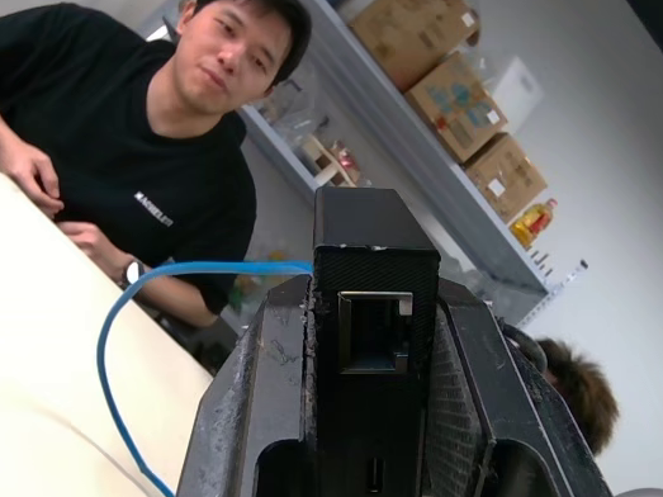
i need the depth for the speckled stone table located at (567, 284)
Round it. I can't see the speckled stone table here.
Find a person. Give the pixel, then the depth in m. (151, 161), 0.89 metres
